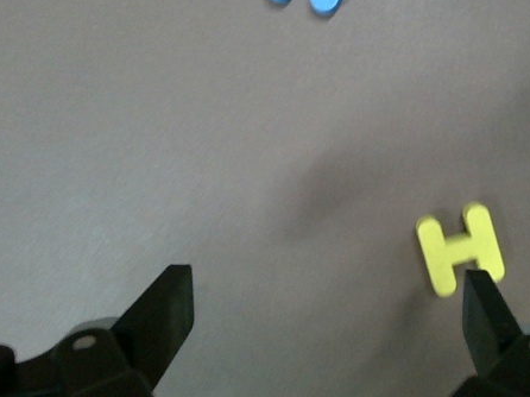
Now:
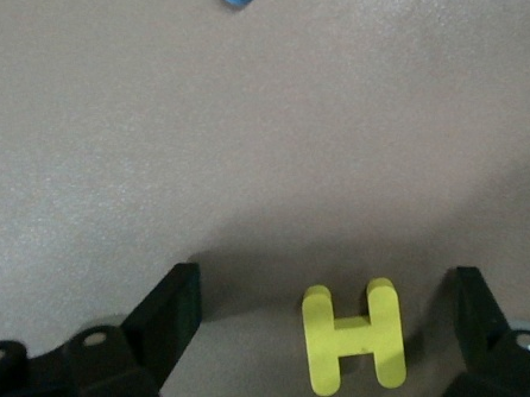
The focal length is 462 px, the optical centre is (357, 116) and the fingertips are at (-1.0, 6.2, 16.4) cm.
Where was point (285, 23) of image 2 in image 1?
[365, 21]
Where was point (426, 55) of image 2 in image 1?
[477, 26]
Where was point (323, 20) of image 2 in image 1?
[394, 14]
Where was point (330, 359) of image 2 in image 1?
[446, 267]
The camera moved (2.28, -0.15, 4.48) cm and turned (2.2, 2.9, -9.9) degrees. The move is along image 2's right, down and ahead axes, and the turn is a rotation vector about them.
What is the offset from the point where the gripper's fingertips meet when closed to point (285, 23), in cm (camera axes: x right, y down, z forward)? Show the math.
Match in image 1: (365, 21)
Lens distortion: small
Corrected for the turn = (365, 21) rotated by (-2.2, -2.9, 9.9) degrees = (356, 40)
Shift in x = 356 - 285 = 71 px
Pixels from centre = 356 - 357 = -1 px
Depth = (focal length * move right - pixels from centre * move ahead) / shift = (462 * 2.28 - (-1) * 4.48) / 71 = (1053.36 - (-4.48)) / 71 = 1057.84 / 71 = 14.9 cm
Right of the camera = (x - centre x) * depth / focal length = (285 - 357) * 14.9 / 462 = -2.3 cm
Down from the camera = (y - centre y) * depth / focal length = (23 - 116) * 14.9 / 462 = -3.0 cm
From the fingertips = (right, down, depth) - fingertips = (-2.3, -3.0, 14.9) - (-1.0, 6.2, 16.4) = (-1.3, -9.2, -1.5) cm
Is that point where the fingertips would close? no
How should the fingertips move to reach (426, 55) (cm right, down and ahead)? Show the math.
Match in image 1: (477, 26)
Lens distortion: small
Corrected for the turn = (477, 26) rotated by (-2.2, -2.9, 9.9) degrees = (464, 65)
Shift in x = 464 - 426 = 38 px
Pixels from centre = 464 - 357 = 107 px
Depth = (focal length * move right - pixels from centre * move ahead) / shift = (462 * 2.28 - 107 * 4.48) / 38 = (1053.36 - 479.36) / 38 = 574 / 38 = 15.1 cm
Right of the camera = (x - centre x) * depth / focal length = (426 - 357) * 15.1 / 462 = 2.3 cm
Down from the camera = (y - centre y) * depth / focal length = (55 - 116) * 15.1 / 462 = -2.0 cm
From the fingertips = (right, down, depth) - fingertips = (2.3, -2.0, 15.1) - (-1.0, 6.2, 16.4) = (3.3, -8.2, -1.3) cm
Is that point where the fingertips would close? no
